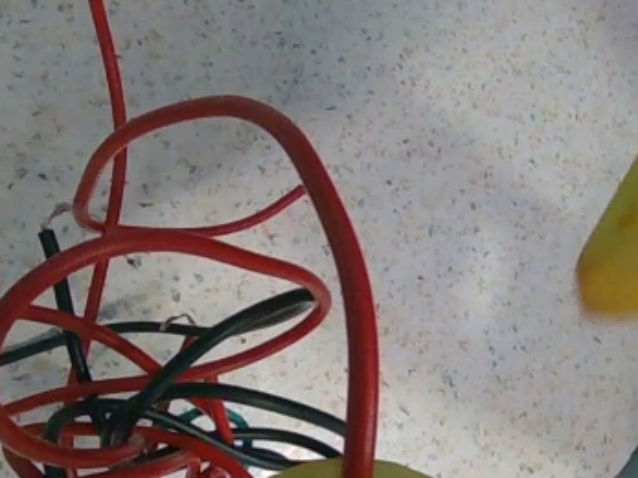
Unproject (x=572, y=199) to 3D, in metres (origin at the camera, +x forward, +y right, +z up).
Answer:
(0.353, 0.127, 0.020)

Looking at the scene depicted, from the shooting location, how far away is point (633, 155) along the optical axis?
15.43 inches

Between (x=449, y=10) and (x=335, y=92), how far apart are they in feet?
0.28

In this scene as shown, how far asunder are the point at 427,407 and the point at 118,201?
142 mm

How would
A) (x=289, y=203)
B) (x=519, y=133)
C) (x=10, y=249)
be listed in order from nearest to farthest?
(x=10, y=249), (x=289, y=203), (x=519, y=133)

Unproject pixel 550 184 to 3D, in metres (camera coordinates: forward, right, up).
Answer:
(0.346, 0.113, 0.026)

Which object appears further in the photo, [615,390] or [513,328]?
[615,390]

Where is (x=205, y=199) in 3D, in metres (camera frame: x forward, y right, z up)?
(0.239, -0.038, 0.013)

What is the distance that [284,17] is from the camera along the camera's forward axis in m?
0.27

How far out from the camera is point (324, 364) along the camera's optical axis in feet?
0.84

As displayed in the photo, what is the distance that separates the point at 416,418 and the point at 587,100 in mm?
204

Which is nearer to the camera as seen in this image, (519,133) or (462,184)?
(462,184)

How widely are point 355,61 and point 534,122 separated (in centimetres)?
10.9

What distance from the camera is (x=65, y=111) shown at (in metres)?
0.22

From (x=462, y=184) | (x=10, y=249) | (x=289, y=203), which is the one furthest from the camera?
(x=462, y=184)

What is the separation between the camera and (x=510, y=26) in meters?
0.35

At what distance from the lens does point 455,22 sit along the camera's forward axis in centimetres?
32.5

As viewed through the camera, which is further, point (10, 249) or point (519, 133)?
point (519, 133)

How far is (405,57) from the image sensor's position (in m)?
0.30

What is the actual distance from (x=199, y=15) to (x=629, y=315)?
178 millimetres

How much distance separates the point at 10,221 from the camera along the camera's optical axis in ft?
0.67

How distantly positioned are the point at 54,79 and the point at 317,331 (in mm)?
119

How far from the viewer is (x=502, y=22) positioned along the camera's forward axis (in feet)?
1.13
